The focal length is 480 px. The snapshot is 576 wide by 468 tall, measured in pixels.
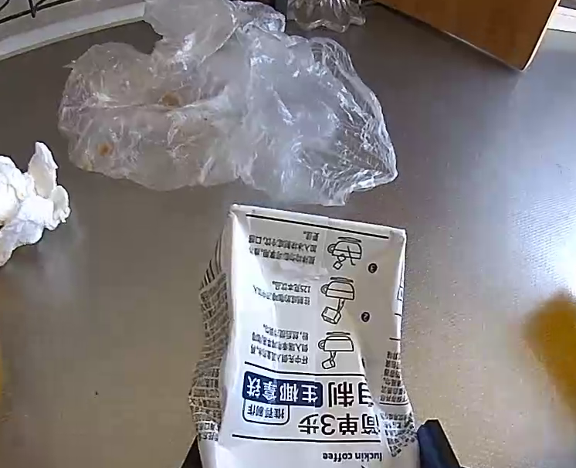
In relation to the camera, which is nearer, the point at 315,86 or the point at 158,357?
the point at 158,357

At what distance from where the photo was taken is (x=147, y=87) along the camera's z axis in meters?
0.203

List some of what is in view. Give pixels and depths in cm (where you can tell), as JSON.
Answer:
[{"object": "white coffee pouch", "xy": [306, 374], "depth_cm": 10.7}, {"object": "steel tabletop", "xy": [51, 435], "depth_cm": 12.4}, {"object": "crumpled clear plastic bag", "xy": [228, 119]}]

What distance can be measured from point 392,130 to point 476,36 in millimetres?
148

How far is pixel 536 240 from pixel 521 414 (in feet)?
0.288

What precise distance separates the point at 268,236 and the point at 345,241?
0.068 feet

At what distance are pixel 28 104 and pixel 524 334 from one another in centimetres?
25.9

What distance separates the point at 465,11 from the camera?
0.994ft

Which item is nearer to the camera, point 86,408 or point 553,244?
point 86,408

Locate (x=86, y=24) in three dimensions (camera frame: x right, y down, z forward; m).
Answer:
(-0.117, -0.125, 0.240)

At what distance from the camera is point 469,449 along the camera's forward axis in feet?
0.436

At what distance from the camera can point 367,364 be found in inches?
4.45

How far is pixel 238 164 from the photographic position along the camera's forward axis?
17.5 centimetres

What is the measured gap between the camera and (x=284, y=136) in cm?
17.1

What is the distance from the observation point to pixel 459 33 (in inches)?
12.50

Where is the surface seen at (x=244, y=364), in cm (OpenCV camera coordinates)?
(-1.0, 2.8, 10.2)

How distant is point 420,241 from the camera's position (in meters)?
0.187

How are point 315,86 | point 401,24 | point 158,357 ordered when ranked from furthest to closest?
1. point 401,24
2. point 315,86
3. point 158,357
